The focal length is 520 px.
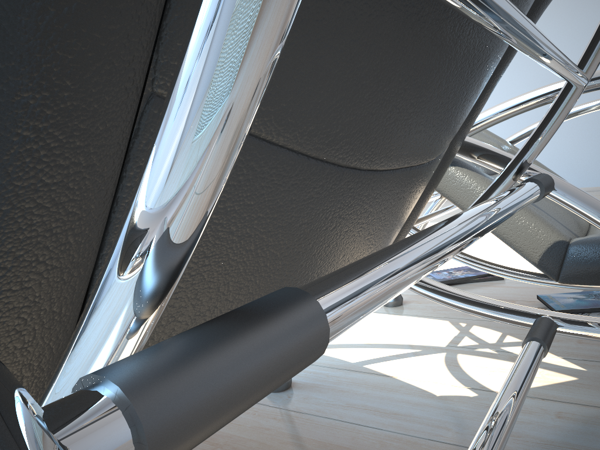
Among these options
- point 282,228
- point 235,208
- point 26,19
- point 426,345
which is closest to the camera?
point 26,19

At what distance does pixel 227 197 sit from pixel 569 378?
1.20 m

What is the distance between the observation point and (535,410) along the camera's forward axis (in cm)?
110

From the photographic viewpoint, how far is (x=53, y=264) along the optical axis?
0.25 metres

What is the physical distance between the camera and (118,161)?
0.81 feet

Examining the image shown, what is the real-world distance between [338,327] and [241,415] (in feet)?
3.59

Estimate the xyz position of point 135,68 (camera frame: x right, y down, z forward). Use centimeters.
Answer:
(-7, -7, 22)

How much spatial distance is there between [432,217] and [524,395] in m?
0.75

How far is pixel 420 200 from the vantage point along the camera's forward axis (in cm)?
72

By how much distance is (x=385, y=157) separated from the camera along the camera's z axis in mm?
393

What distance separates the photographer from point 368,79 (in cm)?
32

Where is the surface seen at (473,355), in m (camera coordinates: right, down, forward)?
(0.47, 0.36, 1.42)

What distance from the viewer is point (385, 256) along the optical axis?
26 centimetres

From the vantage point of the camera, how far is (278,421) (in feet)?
3.83

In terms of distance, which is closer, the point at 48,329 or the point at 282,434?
the point at 48,329

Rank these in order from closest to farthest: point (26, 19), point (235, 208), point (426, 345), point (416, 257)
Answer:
point (26, 19)
point (416, 257)
point (235, 208)
point (426, 345)

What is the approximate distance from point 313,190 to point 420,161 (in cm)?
16

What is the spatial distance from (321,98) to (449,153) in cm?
44

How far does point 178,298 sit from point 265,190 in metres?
0.09

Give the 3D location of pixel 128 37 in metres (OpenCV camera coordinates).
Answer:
(-0.07, -0.08, 0.21)

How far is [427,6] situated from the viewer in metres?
0.31

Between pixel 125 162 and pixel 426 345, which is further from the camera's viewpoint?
pixel 426 345

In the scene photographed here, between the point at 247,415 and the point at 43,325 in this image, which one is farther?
the point at 247,415
